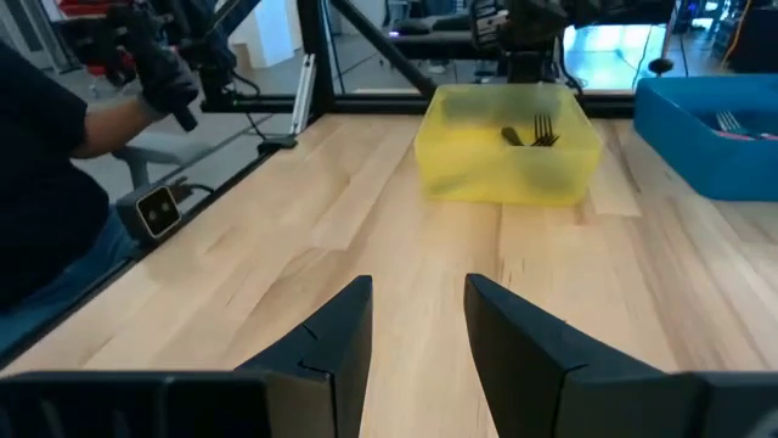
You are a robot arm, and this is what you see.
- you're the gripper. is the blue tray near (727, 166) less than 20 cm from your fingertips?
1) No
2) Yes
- 1)
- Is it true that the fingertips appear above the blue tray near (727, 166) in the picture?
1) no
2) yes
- 1)
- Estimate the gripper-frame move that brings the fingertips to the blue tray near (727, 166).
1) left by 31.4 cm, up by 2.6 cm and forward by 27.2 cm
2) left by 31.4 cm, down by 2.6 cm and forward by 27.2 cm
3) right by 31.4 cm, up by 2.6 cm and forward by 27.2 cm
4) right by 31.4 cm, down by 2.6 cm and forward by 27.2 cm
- 4)
